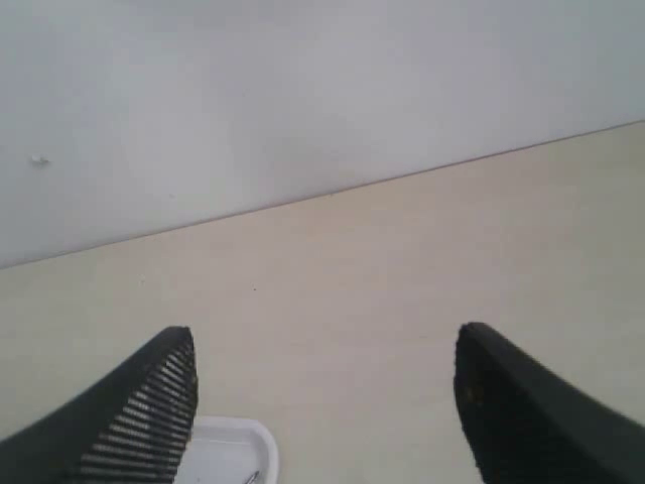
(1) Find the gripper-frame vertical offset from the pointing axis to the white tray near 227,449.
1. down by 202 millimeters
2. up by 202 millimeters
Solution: 1.
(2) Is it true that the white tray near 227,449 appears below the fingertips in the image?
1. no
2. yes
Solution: 2.
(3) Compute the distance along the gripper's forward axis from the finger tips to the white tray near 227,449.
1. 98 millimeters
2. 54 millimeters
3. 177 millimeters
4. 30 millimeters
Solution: 3.
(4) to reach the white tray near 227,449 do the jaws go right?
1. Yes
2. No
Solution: 2.
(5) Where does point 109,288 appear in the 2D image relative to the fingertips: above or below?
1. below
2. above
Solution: 2.
